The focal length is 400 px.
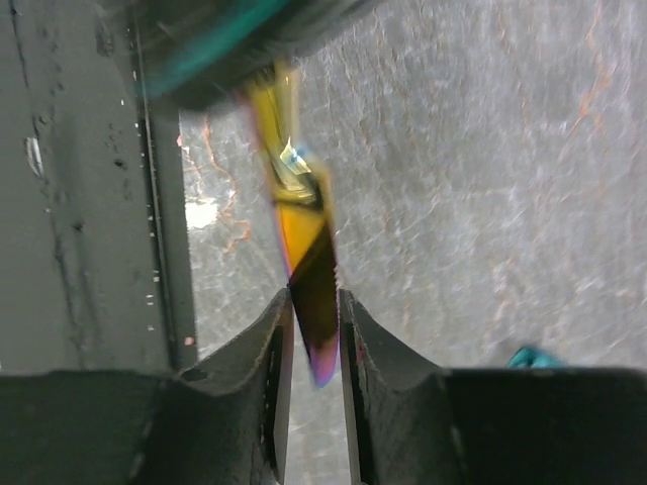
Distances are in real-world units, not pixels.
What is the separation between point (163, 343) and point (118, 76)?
186mm

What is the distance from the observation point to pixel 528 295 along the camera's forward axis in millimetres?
341

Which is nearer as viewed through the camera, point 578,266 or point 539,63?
point 539,63

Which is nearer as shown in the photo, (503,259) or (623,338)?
(503,259)

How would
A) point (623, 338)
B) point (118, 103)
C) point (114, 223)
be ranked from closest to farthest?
point (118, 103)
point (114, 223)
point (623, 338)

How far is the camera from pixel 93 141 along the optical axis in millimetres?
248

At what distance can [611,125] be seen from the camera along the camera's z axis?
0.307m

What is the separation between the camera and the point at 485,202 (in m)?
0.308

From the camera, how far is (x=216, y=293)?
0.957ft

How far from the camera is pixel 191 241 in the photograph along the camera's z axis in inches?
10.94

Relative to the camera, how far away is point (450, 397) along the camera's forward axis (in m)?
0.032

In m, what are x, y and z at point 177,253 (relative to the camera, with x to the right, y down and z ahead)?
(-0.102, 0.007, 0.279)

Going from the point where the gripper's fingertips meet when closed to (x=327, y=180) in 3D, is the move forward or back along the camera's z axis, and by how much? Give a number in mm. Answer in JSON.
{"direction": "forward", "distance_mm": 133}

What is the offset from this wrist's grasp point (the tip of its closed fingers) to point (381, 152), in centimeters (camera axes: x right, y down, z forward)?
(4.5, -8.6, 13.4)

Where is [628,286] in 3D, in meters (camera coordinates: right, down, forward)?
(0.280, 0.039, 0.357)

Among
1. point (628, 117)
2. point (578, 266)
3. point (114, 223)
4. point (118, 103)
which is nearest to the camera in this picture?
point (118, 103)

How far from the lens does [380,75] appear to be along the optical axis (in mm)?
267

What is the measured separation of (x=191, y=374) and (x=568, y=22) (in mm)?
339

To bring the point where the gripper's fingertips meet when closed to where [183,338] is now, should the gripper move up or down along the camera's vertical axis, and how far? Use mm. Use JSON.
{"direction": "down", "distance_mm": 52}

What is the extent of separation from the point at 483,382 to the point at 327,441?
356 mm

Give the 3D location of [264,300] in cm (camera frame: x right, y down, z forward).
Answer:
(-4.3, 4.3, 30.0)

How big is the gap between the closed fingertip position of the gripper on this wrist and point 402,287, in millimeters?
182

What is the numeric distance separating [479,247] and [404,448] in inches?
11.80

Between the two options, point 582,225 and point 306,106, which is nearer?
point 306,106

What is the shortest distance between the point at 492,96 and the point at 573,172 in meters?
0.097

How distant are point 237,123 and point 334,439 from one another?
0.907 feet

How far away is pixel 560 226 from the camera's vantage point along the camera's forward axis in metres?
0.326
